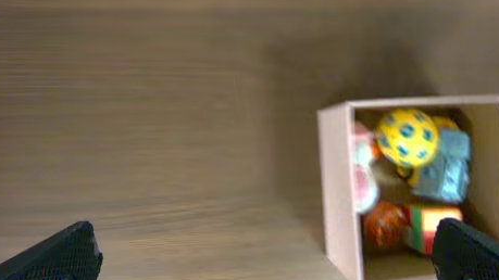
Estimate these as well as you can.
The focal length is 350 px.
Operator: Could you tell me the width of the ball at (407,129)? Round it.
Robot: 6cm
Operator: Which is the more faraway one, the orange round toy at (385,220) or the ball at (407,129)?
Robot: the orange round toy
Operator: Work out how far the ball at (407,129) is from the orange round toy at (385,220). Round it.
Robot: 13cm
